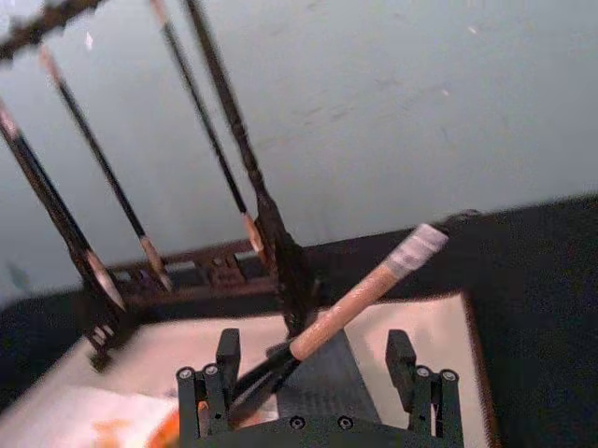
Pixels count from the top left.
distance from camera to point [578, 352]: 250 mm
depth at point [220, 180]: 539 mm
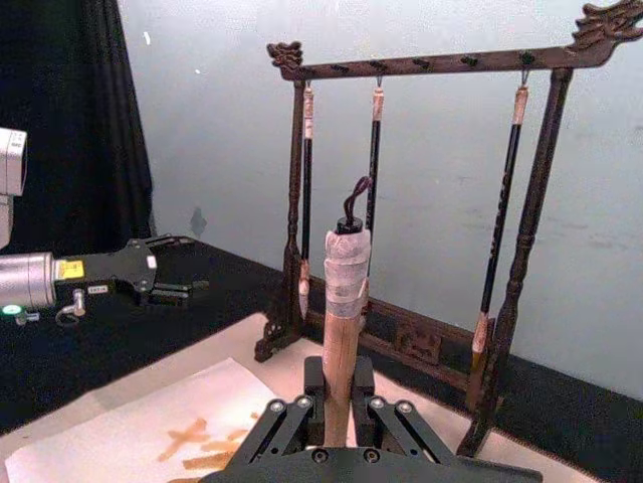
distance from camera to the handle @ [343, 302]: 127 mm
depth at point [54, 332]: 556 mm
